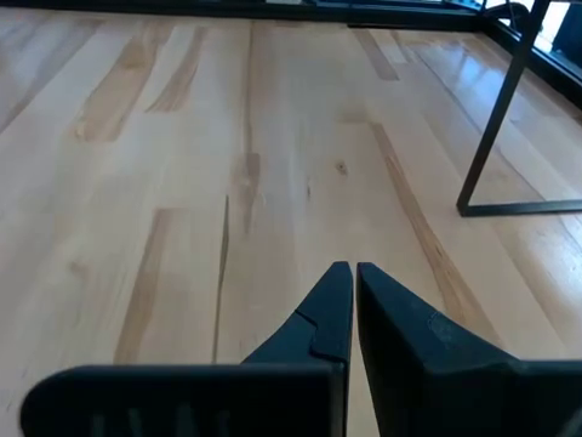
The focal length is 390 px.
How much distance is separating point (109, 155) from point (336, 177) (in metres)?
0.168

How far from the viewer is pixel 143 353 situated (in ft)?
0.615

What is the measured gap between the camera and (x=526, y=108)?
1.269 ft

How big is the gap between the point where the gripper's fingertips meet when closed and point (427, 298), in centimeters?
12.0

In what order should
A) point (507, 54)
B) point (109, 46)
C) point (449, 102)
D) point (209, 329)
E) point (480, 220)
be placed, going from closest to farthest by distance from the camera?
point (209, 329) < point (480, 220) < point (449, 102) < point (109, 46) < point (507, 54)

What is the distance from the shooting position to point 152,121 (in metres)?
0.342

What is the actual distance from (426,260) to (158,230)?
0.163 metres

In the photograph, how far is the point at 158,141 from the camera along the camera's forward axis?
32.0 cm

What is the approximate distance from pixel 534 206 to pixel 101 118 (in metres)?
0.347

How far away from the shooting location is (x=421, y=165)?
0.307m

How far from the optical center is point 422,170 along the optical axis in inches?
11.85

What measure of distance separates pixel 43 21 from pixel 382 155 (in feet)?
1.557

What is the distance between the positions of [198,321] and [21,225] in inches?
5.18

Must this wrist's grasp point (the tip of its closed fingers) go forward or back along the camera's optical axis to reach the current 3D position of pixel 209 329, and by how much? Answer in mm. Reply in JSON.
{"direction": "forward", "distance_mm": 89}

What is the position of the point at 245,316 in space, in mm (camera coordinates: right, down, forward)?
(-22, 49, 203)

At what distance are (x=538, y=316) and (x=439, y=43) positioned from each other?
44.0cm

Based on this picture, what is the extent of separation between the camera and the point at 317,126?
0.345 metres

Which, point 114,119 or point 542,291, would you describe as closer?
point 542,291

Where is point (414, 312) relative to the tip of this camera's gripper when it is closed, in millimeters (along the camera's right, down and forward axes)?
(4, -1, -35)

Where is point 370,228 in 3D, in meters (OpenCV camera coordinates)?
(0.051, 0.007, 0.252)

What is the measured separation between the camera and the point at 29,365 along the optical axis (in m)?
0.183

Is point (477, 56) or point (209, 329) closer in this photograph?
point (209, 329)

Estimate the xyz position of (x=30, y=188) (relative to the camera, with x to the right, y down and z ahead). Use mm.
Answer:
(-169, -19, 273)

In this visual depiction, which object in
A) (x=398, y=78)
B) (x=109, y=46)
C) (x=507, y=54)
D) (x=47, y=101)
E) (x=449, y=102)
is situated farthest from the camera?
(x=507, y=54)

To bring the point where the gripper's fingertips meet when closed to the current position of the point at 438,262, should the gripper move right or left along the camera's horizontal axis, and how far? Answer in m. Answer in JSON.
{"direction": "right", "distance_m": 0.069}

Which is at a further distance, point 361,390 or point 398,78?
point 398,78

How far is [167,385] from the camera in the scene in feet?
0.118
